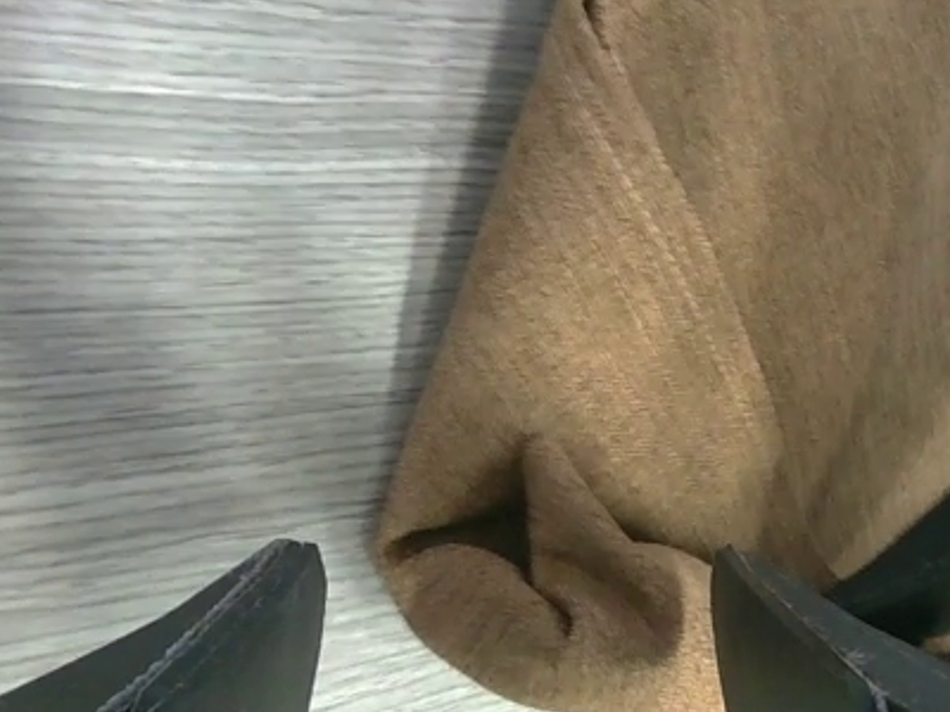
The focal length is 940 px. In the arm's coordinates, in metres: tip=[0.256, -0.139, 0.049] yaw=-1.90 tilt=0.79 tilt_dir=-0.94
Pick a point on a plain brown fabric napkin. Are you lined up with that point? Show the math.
Plain brown fabric napkin: at (811, 212)
Going straight down, the gripper lands at: (433, 514)
Gap right in the image ~ 0.096 m
Gap up in the image ~ 0.055 m
Image right, in the arm's axes = (cos(yaw), sin(yaw)) = (cos(-1.90), sin(-1.90)) = (-0.323, -0.946)
Image up, in the arm's axes = (-sin(yaw), cos(yaw)) = (0.946, -0.323)
Move = gap right * image right + gap up * image up = 0.096 * (-0.323, -0.946) + 0.055 * (0.946, -0.323) = (0.021, -0.109) m
New position = tip + move = (0.256, -0.139) + (0.021, -0.109) = (0.277, -0.248) m
Length of the move = sqrt(0.021**2 + (-0.109)**2) = 0.111 m
Lined up (within 0.02 m)? 0.111 >= 0.02, so no
